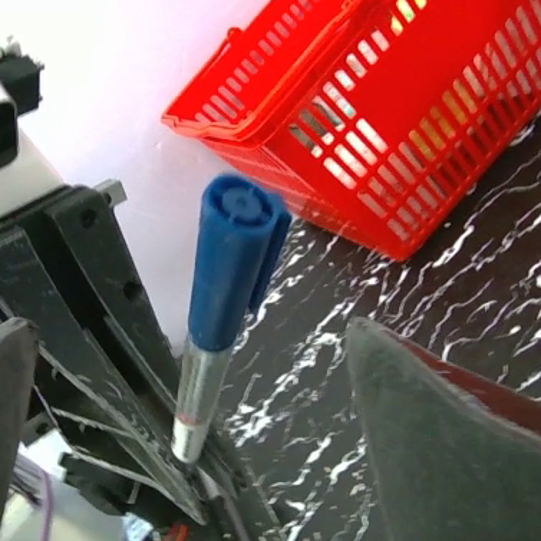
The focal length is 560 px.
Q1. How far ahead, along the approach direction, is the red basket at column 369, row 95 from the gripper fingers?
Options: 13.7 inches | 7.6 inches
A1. 13.7 inches

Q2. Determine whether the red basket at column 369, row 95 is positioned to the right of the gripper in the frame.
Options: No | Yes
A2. Yes

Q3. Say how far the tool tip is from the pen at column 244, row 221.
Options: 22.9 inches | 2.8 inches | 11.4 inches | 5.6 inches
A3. 2.8 inches

